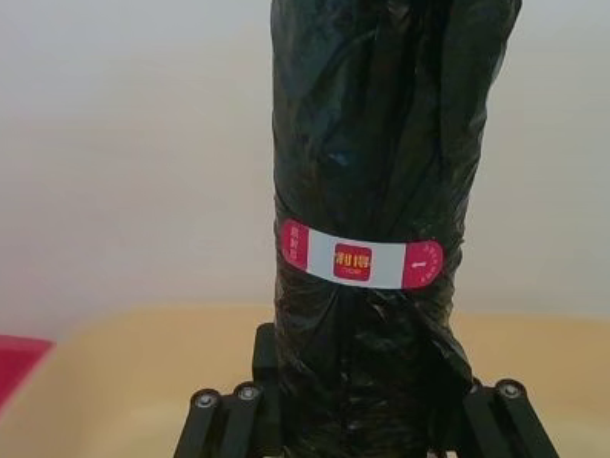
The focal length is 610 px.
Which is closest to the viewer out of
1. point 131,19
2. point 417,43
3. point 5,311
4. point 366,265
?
point 417,43

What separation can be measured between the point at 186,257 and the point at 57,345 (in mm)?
119

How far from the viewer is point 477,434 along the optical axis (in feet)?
0.436

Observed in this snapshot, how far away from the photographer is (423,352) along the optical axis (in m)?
0.138

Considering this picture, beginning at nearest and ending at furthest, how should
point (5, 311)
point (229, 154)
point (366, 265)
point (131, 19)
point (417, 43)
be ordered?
point (417, 43)
point (366, 265)
point (131, 19)
point (229, 154)
point (5, 311)

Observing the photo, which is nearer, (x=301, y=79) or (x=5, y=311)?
(x=301, y=79)

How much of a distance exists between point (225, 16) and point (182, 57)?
1.47 inches

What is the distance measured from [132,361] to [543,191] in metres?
0.278

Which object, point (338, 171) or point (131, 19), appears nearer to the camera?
point (338, 171)

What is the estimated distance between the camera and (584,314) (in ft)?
1.370

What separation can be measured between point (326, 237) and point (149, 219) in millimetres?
313

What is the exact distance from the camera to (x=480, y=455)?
129 mm

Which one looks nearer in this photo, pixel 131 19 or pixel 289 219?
pixel 289 219

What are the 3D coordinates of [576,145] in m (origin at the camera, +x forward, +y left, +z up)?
(0.365, -0.168, 0.052)

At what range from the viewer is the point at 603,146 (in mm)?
362

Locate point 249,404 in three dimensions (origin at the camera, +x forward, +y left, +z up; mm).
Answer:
(146, 13, -42)

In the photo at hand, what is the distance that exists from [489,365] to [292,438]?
260mm

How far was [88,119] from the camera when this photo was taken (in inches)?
15.34

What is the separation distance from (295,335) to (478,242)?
0.949ft

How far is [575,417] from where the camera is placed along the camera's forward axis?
374 millimetres

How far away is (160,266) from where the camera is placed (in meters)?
0.431

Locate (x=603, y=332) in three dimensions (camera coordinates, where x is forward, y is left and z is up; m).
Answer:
(0.354, -0.178, -0.062)

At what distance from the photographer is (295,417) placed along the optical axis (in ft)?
0.481
